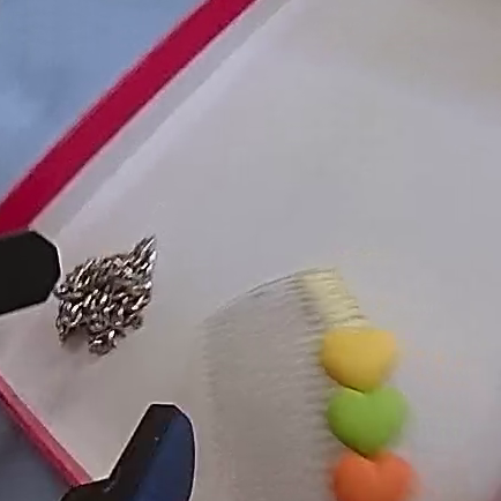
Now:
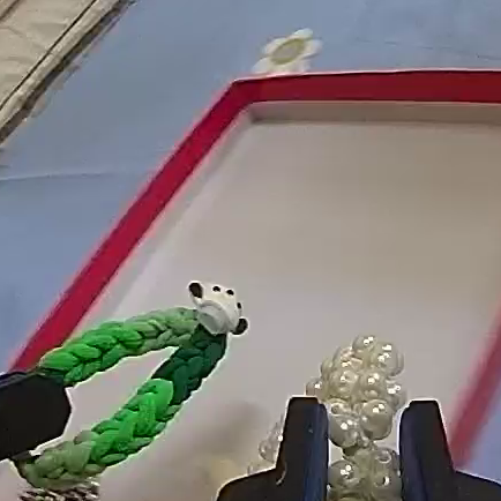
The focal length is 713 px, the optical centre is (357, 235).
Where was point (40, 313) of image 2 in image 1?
[93, 97]
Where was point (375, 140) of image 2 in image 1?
out of view
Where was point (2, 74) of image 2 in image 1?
out of view
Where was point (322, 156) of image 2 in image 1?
out of view
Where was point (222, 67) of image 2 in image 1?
out of view
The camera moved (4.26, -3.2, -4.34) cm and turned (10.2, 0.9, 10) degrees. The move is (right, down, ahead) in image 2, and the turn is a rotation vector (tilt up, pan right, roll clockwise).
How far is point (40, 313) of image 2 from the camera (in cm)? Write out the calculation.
In image 1: (93, 97)
Lens distortion: too large to triangulate
Depth by eye ≈ 37.6 cm
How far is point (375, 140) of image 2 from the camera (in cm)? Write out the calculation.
In image 1: out of view, so can't triangulate
Depth by eye ≈ 35.1 cm
